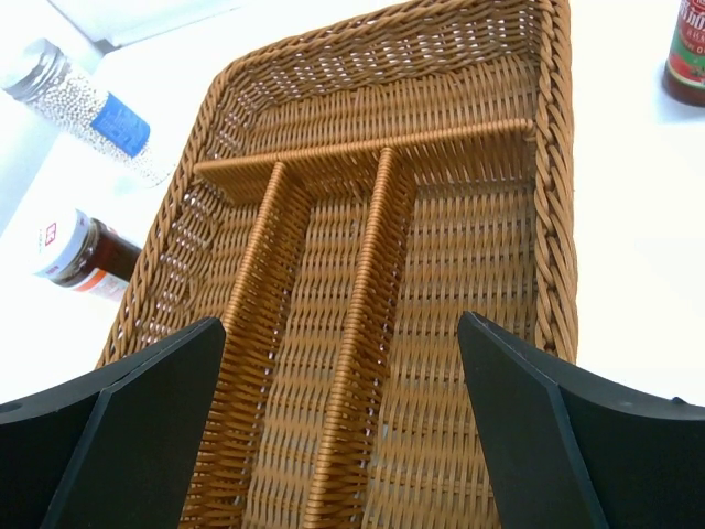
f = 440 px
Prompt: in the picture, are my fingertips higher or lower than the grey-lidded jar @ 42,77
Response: The fingertips are lower in the picture.

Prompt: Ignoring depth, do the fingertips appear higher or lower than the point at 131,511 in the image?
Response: The fingertips are higher in the image.

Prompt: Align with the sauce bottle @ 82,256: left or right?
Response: The sauce bottle @ 82,256? left.

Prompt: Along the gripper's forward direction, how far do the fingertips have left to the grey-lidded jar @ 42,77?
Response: 0.273 meters along the approach axis.

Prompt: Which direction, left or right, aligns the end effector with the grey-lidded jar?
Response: Should be left.

